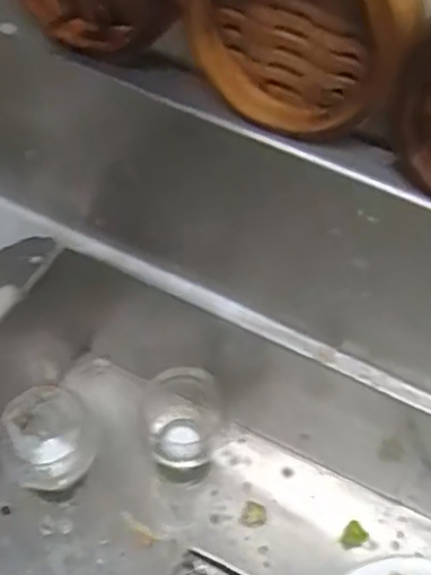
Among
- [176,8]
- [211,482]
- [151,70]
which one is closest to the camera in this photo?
[176,8]

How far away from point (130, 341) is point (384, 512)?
356mm

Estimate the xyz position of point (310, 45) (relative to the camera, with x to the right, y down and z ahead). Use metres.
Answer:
(0.063, -0.159, 0.500)

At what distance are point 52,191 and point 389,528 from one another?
1.698 ft

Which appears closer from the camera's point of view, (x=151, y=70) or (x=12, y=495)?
(x=151, y=70)

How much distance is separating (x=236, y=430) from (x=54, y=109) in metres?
0.406

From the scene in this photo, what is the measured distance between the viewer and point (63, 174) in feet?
2.704

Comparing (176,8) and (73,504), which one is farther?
(73,504)

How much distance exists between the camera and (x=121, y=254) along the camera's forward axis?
0.738m

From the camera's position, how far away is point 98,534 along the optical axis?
792 mm

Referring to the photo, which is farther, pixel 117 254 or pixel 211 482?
pixel 211 482

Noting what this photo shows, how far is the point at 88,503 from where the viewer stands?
0.810 meters

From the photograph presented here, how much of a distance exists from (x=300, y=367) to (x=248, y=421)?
0.088 meters

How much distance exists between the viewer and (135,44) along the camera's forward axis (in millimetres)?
549

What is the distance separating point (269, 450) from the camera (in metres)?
0.857

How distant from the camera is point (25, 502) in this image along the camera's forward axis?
802mm

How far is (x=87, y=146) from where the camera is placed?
2.655 feet

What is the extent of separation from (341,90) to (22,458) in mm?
490

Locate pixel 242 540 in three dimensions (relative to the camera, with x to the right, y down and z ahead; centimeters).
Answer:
(2.8, 27.1, 79.4)

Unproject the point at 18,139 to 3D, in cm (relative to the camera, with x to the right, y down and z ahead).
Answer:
(-21.0, -15.7, 81.3)

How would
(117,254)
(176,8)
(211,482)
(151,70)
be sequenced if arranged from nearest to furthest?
1. (176,8)
2. (151,70)
3. (117,254)
4. (211,482)

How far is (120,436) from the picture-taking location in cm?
83.0

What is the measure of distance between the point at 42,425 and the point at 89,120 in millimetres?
320
